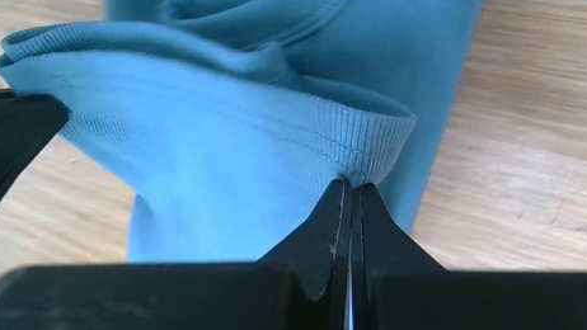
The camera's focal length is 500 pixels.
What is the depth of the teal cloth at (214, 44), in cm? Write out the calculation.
Actual span ~ 16.7 cm
Edges: (4, 44), (469, 44)
Apparent span = 469 - 4 = 465 px
Distance from the camera = focal length * actual span / apparent span = 500 * 16.7 / 465 = 18.0 cm
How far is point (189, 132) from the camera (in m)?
0.182
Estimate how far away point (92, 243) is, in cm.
32.5
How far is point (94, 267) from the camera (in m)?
0.035
